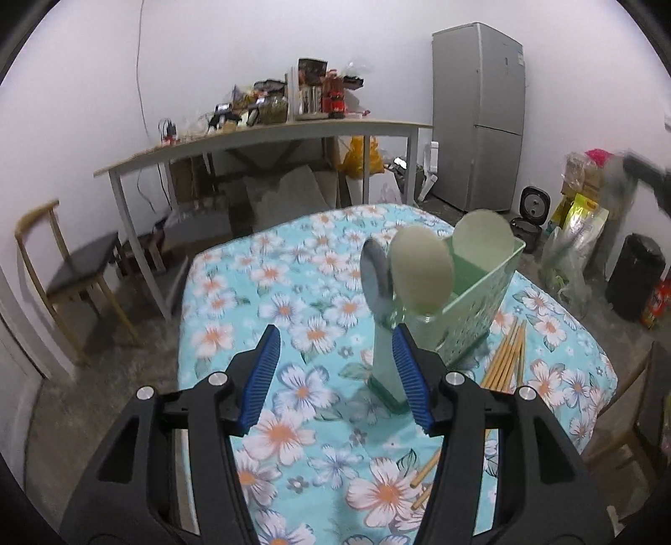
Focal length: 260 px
**Question:** How far into the scene is the green utensil holder at (478, 310), counting from the camera, in centimeters?
**Answer:** That's 21.8 cm.

**Question:** How far is point (141, 338) from where the picture was taken, in centimeters?
**Answer:** Approximately 87.4 cm.

**Question:** farther from camera: the blue floral tablecloth at (294, 302) than point (353, 66)?
**Answer:** No

**Question:** What is the Euclidean distance between the blue floral tablecloth at (294, 302) and the green utensil holder at (478, 310), in centimeters?
**Answer:** Somewhere around 24.8 cm.

